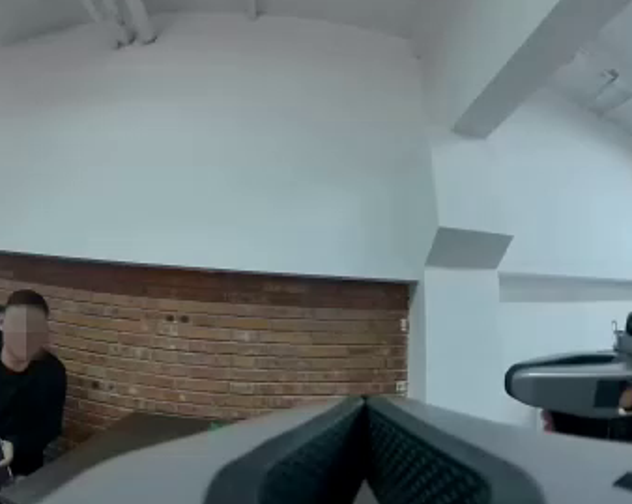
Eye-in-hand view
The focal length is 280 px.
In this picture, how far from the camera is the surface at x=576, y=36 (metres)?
about 0.583 m

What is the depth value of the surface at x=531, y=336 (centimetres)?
about 133.3 cm

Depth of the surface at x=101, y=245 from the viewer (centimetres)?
about 118.8 cm

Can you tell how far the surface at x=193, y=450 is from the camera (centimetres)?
about 6.6 cm

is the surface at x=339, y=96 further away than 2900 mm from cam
no

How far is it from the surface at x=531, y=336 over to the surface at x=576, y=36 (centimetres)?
about 153.9 cm

